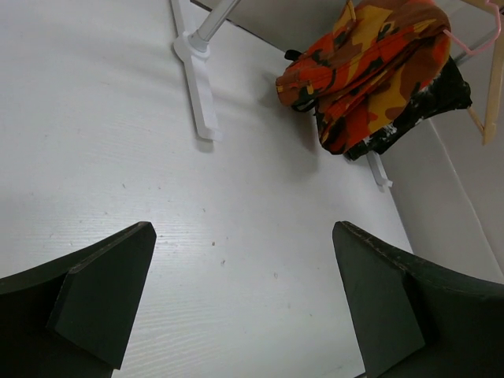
Input: Straight-line distance, gripper fingertips to the cloth at (386,49) (cm)? Digits only.
Output: 43
